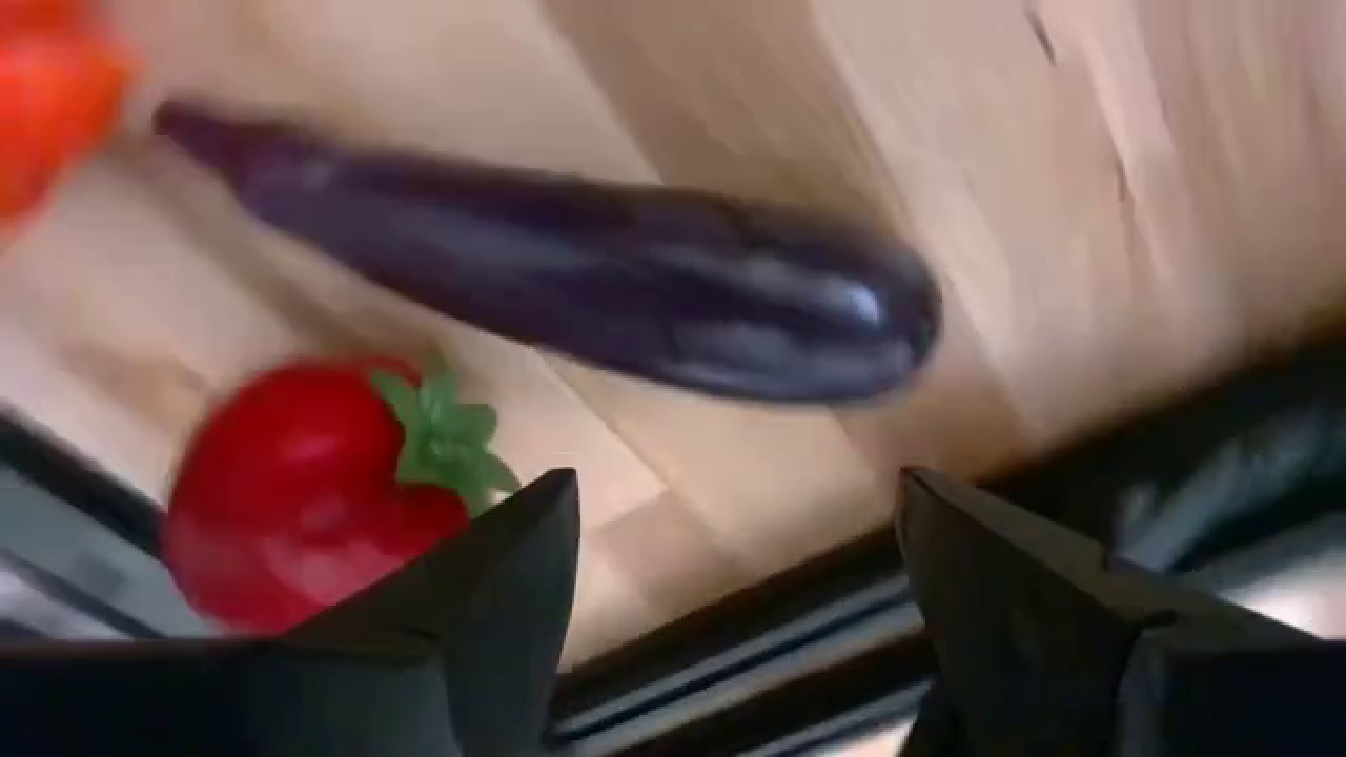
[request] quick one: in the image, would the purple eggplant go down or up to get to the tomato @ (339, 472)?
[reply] down
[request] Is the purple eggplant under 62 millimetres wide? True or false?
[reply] True
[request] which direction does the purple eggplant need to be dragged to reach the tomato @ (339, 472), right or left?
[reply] left
